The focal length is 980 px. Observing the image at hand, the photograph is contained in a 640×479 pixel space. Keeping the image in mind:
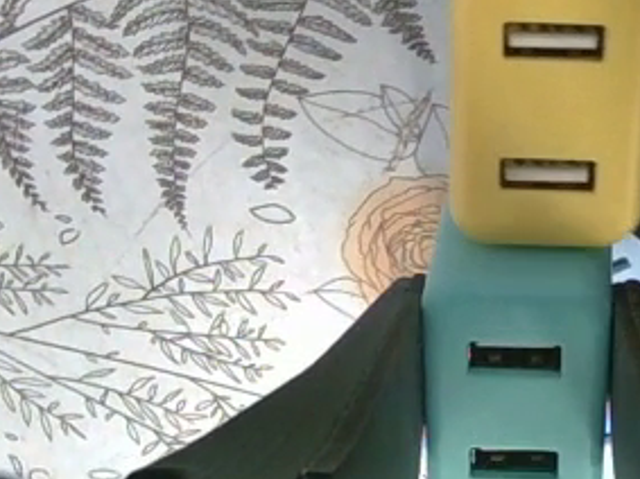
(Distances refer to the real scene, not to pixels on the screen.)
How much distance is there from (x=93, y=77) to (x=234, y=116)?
0.095 feet

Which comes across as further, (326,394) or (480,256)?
(480,256)

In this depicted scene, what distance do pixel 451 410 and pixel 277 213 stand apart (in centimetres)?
9.2

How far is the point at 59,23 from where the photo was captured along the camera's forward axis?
206 millimetres

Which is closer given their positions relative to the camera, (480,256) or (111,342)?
(480,256)

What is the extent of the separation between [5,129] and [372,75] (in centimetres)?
7.9

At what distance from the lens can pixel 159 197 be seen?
0.725ft

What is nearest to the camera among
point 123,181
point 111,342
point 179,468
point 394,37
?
point 179,468

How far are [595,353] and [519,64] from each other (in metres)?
0.040

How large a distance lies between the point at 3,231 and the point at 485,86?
14.6cm

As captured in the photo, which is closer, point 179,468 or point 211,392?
point 179,468

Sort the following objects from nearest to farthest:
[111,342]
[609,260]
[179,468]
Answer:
[179,468] → [609,260] → [111,342]

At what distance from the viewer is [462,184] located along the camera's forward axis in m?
0.125

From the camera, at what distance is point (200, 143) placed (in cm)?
21.3

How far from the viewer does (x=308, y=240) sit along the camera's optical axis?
219 millimetres

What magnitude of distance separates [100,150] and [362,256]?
0.059m

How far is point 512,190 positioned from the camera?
0.123 m

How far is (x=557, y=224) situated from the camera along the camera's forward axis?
12.4cm

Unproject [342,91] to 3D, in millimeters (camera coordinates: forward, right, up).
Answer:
(200, 5, 30)

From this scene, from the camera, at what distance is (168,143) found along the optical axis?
21.4cm

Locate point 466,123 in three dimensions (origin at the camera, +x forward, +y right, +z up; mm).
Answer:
(120, 18, 15)

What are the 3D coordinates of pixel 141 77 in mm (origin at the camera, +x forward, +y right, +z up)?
(208, -35, 33)

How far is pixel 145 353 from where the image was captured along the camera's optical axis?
0.795 ft
